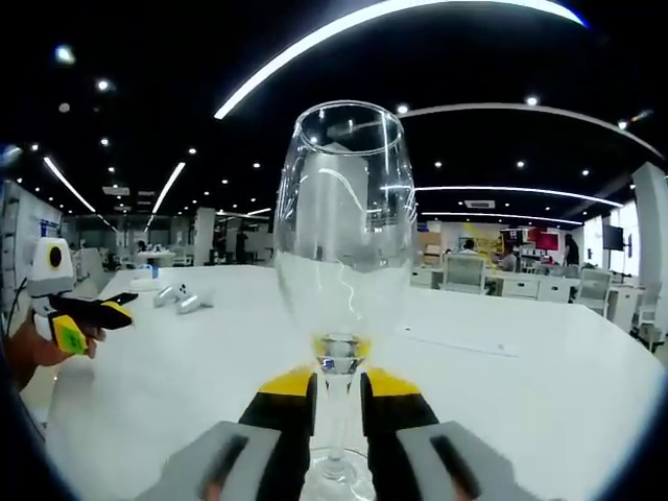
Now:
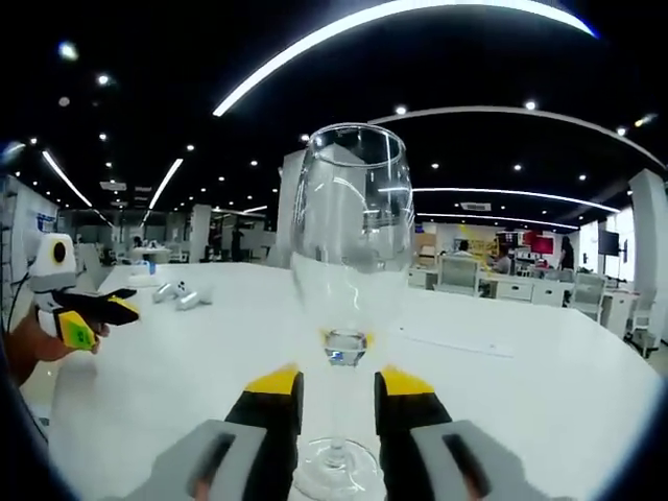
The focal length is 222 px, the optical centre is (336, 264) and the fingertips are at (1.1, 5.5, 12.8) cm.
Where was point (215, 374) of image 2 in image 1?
[215, 378]
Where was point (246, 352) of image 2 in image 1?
[247, 356]
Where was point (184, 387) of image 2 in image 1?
[184, 392]
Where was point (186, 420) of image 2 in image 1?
[190, 424]
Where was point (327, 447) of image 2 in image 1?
[324, 457]
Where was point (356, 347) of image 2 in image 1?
[350, 354]
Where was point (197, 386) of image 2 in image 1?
[198, 391]
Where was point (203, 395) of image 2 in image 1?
[206, 399]
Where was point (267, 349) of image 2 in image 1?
[269, 352]
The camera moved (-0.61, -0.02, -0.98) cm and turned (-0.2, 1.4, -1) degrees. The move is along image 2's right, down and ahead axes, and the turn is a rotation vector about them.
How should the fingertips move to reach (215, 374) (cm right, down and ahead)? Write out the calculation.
Same point in image 1: (215, 378)
Lens distortion: too large to triangulate
Depth: about 23.9 cm
Right of the camera: about -16.1 cm
Down from the camera: about 14.6 cm
Offset = (right, down, depth) - fingertips = (-16.1, 14.6, 23.9) - (1.1, 5.5, 12.8) = (-17.2, 9.1, 11.1) cm
Between the fingers? no
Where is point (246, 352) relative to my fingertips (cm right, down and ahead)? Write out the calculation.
Same point in image 1: (247, 356)
Lens distortion: too large to triangulate
Depth: about 31.7 cm
Right of the camera: about -14.4 cm
Down from the camera: about 14.1 cm
Offset = (right, down, depth) - fingertips = (-14.4, 14.1, 31.7) - (1.1, 5.5, 12.8) = (-15.5, 8.6, 18.9) cm
Between the fingers? no
